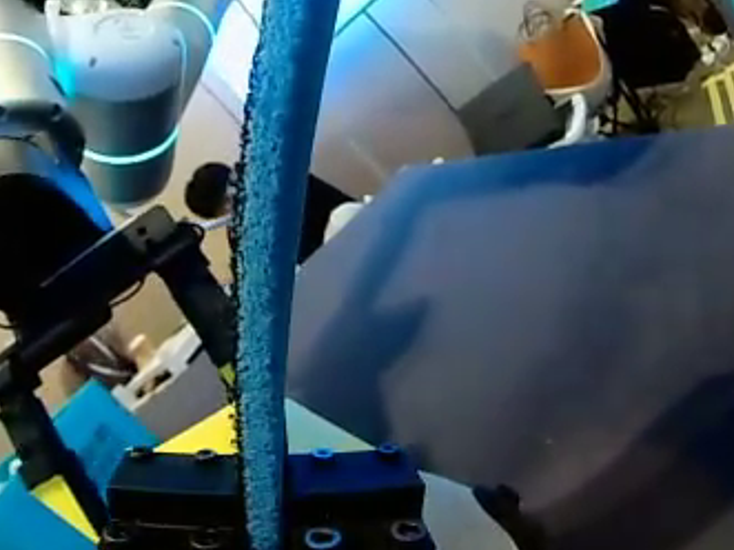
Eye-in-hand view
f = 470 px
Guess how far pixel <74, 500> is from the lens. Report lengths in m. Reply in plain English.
Somewhere near 0.15m.
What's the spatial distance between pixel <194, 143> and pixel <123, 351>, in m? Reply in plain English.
That's roughly 1.08m.
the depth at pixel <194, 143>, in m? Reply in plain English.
2.13m or so.
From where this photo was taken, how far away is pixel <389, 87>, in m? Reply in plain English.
Its depth is about 1.97m.
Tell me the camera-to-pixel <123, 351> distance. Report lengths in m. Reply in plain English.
It's roughly 1.97m from the lens.
